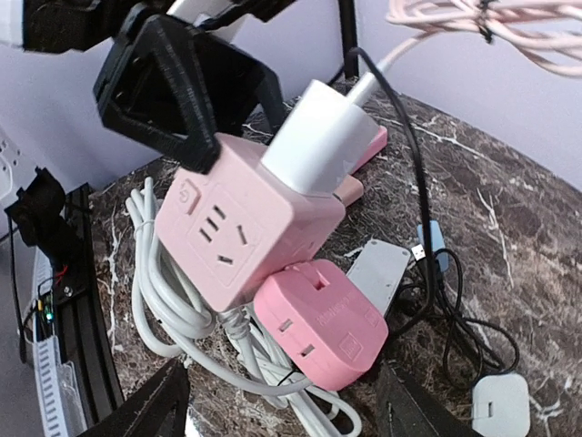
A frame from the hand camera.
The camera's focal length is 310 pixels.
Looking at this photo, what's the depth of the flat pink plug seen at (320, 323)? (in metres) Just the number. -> 0.114
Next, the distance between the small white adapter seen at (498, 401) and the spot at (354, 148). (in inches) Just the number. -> 10.3
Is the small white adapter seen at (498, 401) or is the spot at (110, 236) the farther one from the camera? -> spot at (110, 236)
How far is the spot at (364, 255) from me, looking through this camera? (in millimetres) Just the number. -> 303
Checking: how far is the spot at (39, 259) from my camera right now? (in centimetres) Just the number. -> 43.2
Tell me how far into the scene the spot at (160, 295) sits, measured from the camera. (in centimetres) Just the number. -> 15.3
